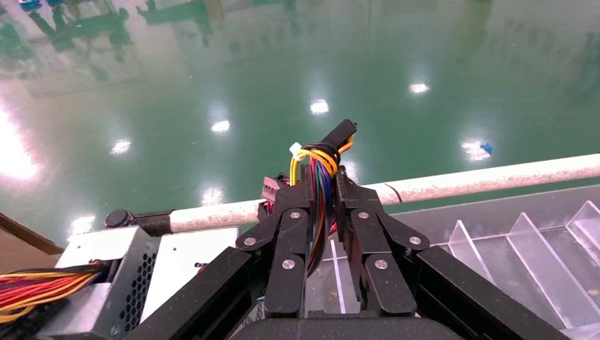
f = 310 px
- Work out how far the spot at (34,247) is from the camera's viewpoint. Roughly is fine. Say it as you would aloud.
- Three hundred thirty-one millimetres
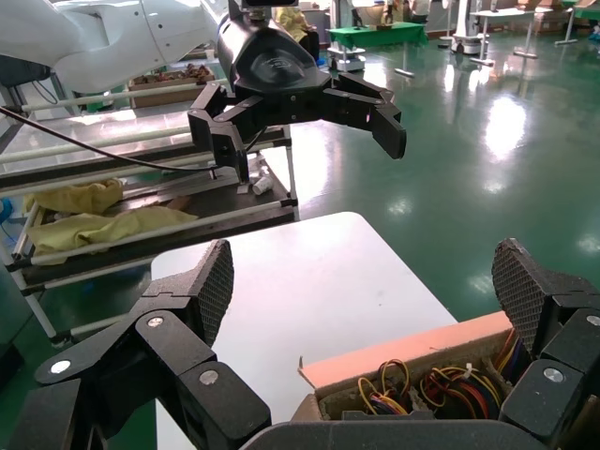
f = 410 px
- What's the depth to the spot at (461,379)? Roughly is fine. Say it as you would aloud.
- Three hundred eighty-two millimetres
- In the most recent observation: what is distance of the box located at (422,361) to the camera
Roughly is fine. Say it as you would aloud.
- Four hundred eighteen millimetres
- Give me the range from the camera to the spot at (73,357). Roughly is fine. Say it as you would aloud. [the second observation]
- Ninety-four millimetres
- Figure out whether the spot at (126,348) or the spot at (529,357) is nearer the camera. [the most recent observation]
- The spot at (126,348)
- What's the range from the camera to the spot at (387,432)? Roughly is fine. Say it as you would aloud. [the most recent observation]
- Sixty-four millimetres
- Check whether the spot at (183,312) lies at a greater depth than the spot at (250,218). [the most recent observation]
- No
